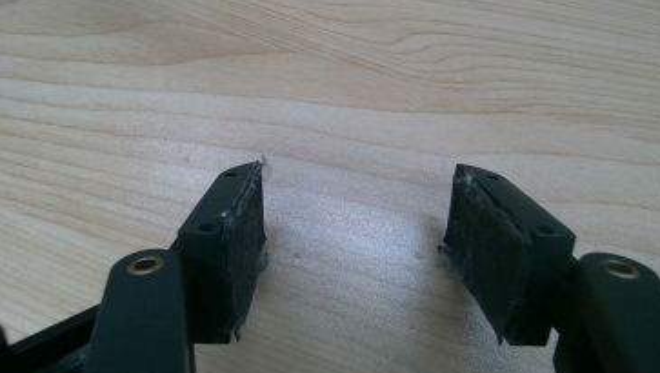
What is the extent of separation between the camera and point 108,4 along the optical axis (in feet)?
0.508

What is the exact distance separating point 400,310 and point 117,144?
9.8 centimetres

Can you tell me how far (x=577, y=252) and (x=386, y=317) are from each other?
5.7cm

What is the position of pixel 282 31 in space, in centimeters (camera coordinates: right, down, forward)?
(-1.8, -5.9, 14.9)

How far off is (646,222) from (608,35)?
0.080 metres

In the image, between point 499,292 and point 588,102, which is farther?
point 588,102

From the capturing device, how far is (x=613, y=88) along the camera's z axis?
13.8cm

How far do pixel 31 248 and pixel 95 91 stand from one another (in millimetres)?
56

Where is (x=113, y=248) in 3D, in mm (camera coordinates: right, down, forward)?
(-59, 17, 107)

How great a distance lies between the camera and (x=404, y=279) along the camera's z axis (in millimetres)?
104

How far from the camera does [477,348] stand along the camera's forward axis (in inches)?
3.80

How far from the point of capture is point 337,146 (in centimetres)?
12.4

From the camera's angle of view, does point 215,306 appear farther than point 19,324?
No

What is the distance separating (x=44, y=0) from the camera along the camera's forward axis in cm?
15.5

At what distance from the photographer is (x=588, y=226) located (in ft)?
0.370

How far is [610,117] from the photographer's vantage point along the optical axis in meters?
0.132

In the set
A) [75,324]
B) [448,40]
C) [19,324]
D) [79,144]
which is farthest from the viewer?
[448,40]

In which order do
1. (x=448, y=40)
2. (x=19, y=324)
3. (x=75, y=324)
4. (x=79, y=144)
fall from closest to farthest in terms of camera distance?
(x=75, y=324)
(x=19, y=324)
(x=79, y=144)
(x=448, y=40)

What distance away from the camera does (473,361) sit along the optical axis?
0.095m

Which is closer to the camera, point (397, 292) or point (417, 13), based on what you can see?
point (397, 292)

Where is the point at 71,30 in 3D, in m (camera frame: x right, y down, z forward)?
(-0.098, -0.060, 0.148)

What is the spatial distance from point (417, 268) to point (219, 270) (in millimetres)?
57

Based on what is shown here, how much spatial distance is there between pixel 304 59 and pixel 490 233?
3.70 inches
